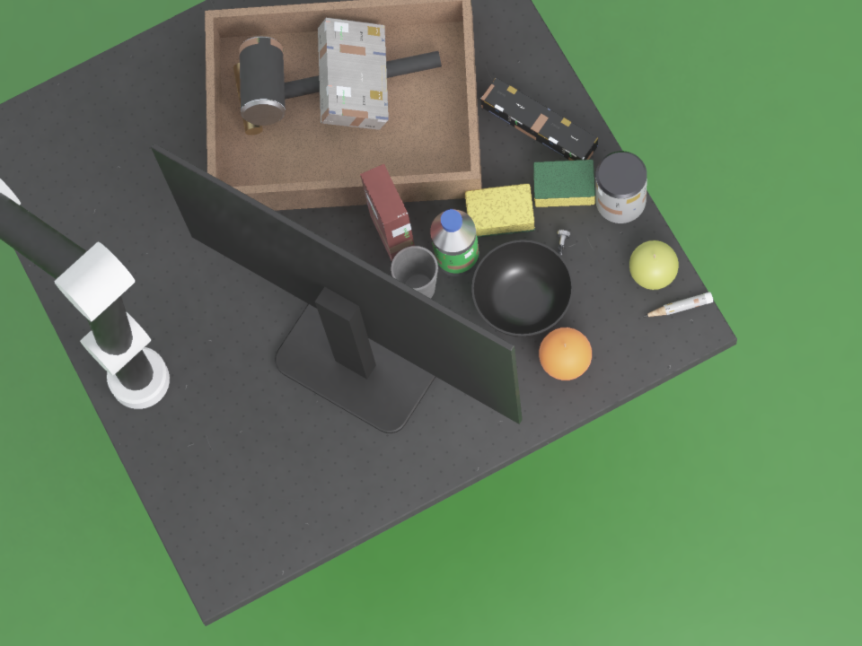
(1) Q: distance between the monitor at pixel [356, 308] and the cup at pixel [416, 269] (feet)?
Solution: 1.0
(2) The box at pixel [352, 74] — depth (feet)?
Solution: 11.9
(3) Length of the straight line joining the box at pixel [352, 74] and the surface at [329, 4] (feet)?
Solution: 0.4
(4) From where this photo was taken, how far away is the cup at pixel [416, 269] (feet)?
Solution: 11.7
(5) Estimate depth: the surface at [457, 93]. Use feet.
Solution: 12.0
